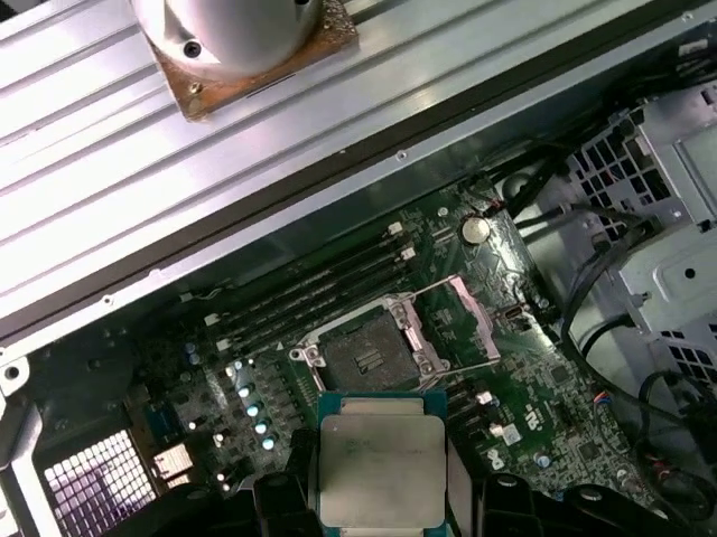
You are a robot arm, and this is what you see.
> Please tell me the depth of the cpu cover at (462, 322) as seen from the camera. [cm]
32.9 cm
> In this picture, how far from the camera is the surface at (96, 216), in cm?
35.7 cm
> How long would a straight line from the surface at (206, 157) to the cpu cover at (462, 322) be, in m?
0.241 m
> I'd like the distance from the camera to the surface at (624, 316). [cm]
33.8 cm
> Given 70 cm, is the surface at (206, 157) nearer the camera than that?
yes
